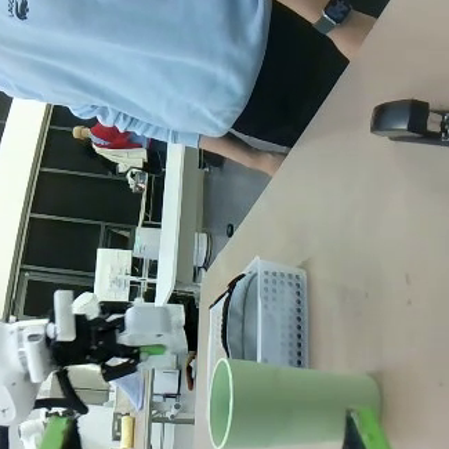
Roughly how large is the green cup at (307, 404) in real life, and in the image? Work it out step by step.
Real size ≈ 17.1 cm
Edges: (209, 404), (379, 404)
Size in pixels = 379 - 209 = 170 px
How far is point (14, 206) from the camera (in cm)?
548.6
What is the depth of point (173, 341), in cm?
80.5
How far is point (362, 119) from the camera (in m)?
0.549
